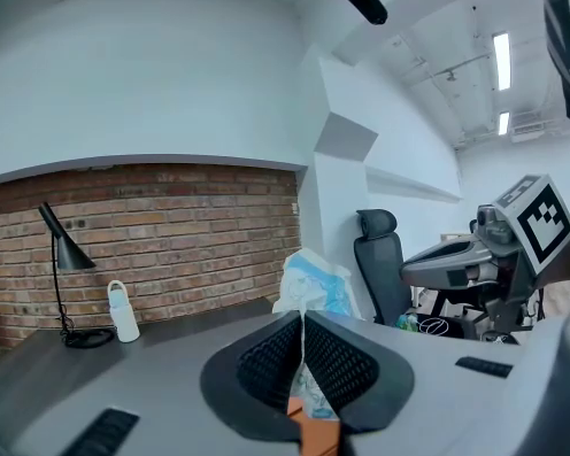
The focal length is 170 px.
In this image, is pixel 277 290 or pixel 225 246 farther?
pixel 277 290

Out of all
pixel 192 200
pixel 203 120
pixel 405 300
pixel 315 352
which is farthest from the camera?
pixel 405 300

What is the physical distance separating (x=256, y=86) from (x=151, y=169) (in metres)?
0.680

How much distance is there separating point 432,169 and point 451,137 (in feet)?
10.387

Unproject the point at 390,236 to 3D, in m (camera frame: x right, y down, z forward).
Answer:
(0.679, 0.056, 1.000)

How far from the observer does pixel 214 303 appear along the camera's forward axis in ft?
2.605

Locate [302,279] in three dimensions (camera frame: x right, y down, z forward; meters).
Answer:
(0.012, 0.037, 0.120)

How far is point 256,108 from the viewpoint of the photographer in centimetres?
78.6

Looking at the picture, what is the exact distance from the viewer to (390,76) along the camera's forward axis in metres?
1.784

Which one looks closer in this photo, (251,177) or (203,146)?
(203,146)

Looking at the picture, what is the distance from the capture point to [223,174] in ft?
2.773

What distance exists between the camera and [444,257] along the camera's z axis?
0.476 feet

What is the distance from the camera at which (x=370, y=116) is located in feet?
2.906

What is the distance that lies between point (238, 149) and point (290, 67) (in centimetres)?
75.8

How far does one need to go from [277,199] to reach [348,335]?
0.938 metres

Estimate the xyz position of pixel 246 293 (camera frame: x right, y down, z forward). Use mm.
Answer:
(-203, 338, 870)

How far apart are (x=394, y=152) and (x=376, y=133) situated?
2.801ft

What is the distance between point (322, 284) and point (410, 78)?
3.628m

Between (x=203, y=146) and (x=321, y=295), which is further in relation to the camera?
(x=203, y=146)

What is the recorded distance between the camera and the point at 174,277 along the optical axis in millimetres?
720

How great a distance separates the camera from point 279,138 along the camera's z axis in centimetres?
84.2

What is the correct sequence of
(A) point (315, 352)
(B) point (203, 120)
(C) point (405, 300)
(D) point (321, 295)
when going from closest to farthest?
1. (A) point (315, 352)
2. (D) point (321, 295)
3. (B) point (203, 120)
4. (C) point (405, 300)

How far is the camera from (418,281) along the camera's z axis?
160 mm
